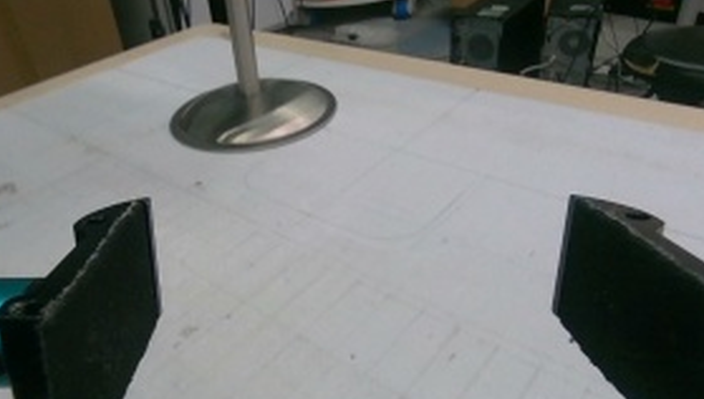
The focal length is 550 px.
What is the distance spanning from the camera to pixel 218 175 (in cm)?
39.7

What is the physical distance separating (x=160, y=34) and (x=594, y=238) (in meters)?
2.50

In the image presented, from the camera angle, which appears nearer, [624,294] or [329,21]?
[624,294]

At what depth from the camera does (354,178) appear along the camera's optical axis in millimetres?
384

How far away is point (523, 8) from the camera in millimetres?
1760

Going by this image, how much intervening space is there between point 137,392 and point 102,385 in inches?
7.31

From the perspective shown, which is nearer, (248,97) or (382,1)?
(248,97)

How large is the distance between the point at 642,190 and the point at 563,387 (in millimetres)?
170

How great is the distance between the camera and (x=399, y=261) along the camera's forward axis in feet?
1.00

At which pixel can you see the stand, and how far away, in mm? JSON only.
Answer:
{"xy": [253, 112], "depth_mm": 469}

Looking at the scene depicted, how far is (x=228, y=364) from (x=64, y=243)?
16.0 cm

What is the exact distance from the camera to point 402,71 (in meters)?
0.55

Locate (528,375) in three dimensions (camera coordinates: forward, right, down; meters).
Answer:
(0.240, 0.075, 0.075)

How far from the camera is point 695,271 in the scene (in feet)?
0.24

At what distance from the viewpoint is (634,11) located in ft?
8.58

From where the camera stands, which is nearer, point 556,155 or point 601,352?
point 601,352

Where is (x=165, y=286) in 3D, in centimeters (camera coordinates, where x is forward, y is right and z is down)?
(29.7, -10.4, 4.9)

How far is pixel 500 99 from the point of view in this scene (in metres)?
0.48
